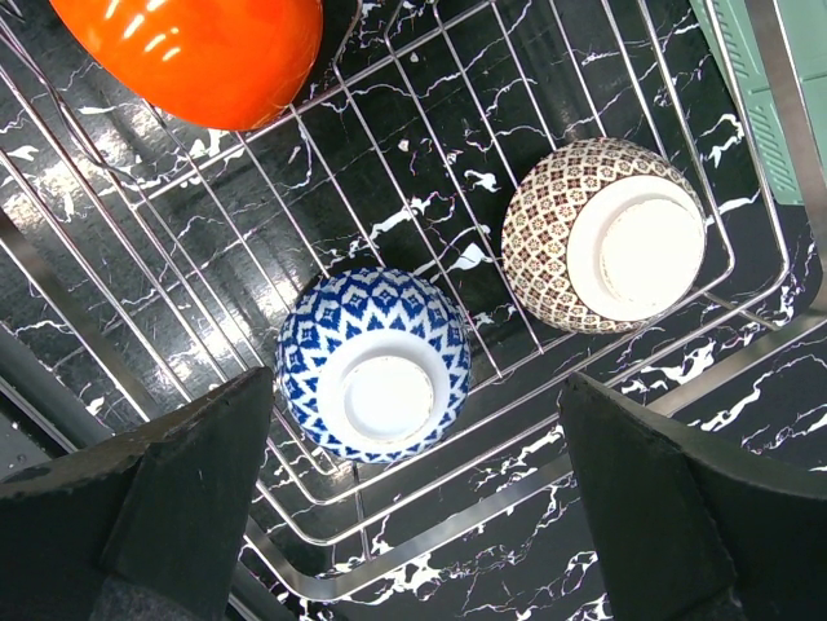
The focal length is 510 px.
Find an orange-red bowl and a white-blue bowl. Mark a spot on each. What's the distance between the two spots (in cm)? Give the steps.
Orange-red bowl: pixel (220, 64), depth ~ 18.3 cm
White-blue bowl: pixel (375, 352), depth ~ 24.8 cm
Gap across the image ~ 12.1 cm
Depth gap = 24.8 - 18.3 = 6.5 cm
Distance = sqrt(gap across the image**2 + depth gap**2) = sqrt(12.1**2 + 6.5**2) = 13.7 cm
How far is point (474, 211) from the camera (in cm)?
31.8
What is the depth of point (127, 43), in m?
0.17
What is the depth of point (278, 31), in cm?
18.9
